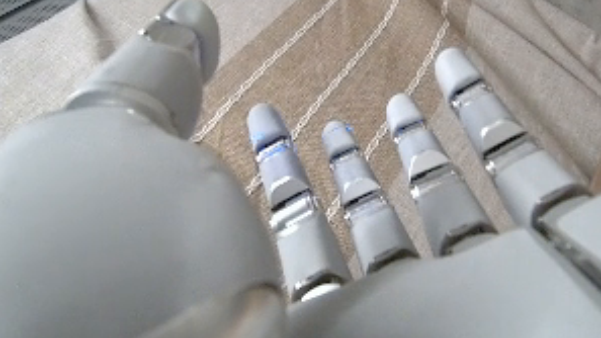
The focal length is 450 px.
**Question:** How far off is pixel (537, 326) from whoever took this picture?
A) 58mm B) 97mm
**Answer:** A

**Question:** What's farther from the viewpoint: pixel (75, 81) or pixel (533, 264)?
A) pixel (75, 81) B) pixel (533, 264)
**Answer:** A

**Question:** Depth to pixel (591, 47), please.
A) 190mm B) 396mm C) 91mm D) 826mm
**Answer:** D

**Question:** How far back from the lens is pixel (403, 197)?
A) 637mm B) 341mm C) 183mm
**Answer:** A

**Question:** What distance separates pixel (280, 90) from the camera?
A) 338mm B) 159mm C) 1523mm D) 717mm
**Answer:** D

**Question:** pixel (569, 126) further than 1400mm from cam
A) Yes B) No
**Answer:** B

